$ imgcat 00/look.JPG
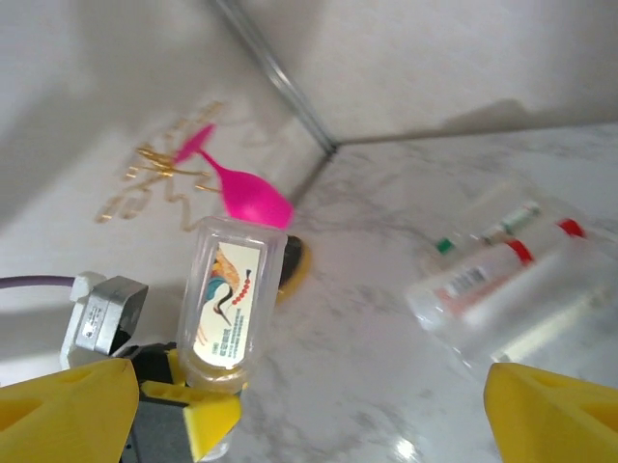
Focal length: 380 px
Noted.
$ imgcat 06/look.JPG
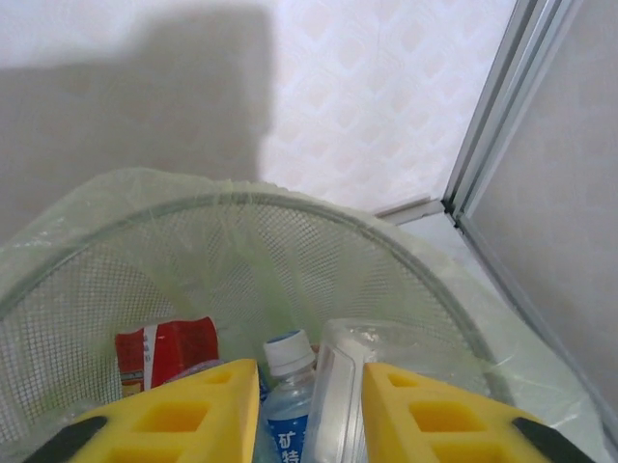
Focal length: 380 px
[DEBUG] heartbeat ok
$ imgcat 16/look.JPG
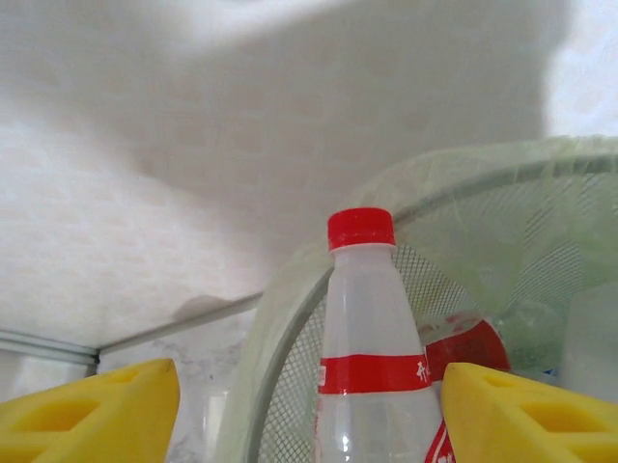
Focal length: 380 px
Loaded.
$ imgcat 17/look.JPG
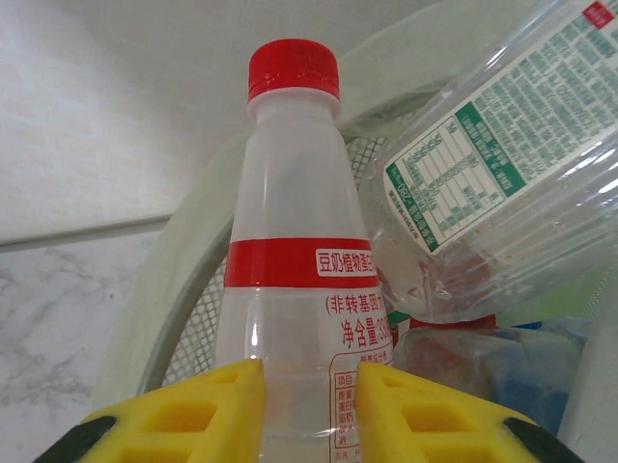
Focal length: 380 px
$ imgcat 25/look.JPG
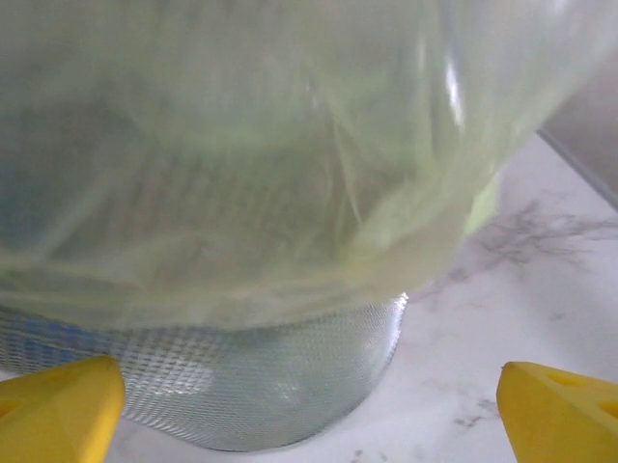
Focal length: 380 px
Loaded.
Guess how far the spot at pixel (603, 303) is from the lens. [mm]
274
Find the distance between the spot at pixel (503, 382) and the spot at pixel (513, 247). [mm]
255
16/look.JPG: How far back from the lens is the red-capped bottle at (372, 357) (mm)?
142
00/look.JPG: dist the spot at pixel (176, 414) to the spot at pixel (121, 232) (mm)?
562
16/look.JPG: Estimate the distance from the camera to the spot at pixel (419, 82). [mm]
290
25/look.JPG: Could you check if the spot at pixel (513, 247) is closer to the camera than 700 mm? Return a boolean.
True
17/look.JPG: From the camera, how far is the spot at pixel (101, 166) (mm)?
435
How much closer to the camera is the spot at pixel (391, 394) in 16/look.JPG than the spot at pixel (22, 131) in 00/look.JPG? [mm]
447
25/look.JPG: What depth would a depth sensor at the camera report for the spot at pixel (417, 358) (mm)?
265
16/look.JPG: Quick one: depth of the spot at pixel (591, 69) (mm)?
293
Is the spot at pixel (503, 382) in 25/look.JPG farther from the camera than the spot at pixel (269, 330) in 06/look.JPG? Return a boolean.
False
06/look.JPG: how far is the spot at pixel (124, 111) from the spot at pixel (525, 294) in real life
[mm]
530
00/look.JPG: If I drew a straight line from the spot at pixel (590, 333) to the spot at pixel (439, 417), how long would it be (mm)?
171
